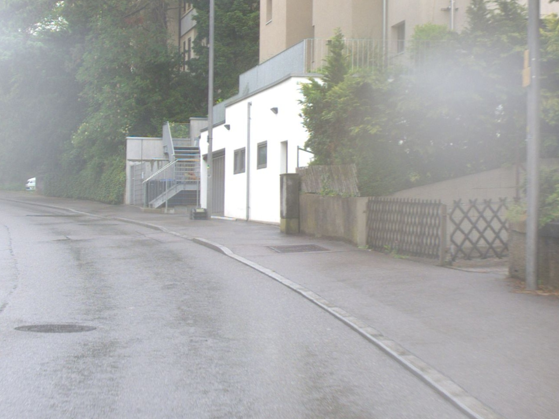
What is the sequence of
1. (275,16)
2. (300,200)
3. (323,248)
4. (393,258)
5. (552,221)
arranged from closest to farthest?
1. (552,221)
2. (393,258)
3. (323,248)
4. (300,200)
5. (275,16)

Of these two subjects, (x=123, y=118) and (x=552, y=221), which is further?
(x=123, y=118)

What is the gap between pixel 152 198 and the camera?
60576mm

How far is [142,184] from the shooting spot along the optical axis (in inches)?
2470

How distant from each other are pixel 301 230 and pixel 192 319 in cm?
1747

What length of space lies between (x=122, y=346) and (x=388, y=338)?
8.07 feet

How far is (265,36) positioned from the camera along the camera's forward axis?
211ft

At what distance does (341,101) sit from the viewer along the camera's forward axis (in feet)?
99.6

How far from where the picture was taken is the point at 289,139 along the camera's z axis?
39.4 m

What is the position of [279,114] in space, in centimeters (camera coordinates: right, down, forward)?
(-2, -254, 4071)

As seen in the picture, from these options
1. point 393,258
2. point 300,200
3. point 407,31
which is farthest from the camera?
point 407,31

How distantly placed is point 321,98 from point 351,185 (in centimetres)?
279

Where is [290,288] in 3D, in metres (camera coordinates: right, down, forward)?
(0.15, 1.04, 19.95)

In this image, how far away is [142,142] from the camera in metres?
62.7

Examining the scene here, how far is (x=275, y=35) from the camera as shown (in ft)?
183

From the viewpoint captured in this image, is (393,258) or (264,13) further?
(264,13)

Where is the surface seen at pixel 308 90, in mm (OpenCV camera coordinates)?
(711, -2939, 37305)

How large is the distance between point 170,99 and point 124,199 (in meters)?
4.84

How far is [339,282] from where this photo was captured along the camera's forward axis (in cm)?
2002

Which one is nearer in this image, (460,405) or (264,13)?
(460,405)

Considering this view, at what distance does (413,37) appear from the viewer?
4251 centimetres

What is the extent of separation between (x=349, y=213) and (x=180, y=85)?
3760cm

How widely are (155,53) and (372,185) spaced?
127 feet
